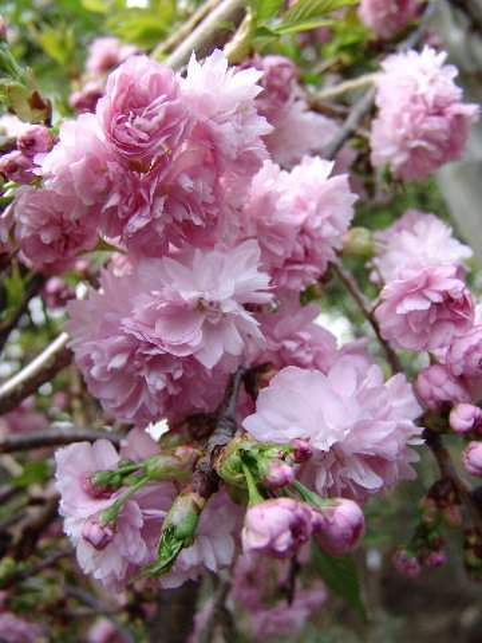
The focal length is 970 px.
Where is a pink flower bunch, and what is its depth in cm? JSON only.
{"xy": [164, 153], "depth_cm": 23.9}
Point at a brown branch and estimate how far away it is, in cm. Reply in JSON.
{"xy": [366, 312], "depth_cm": 30.2}
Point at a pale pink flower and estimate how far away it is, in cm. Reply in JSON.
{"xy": [342, 426], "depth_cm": 23.3}
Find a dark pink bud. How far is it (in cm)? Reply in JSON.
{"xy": [276, 528], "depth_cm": 20.6}
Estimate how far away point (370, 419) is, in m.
0.240
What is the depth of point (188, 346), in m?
0.244
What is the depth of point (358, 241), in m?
0.323
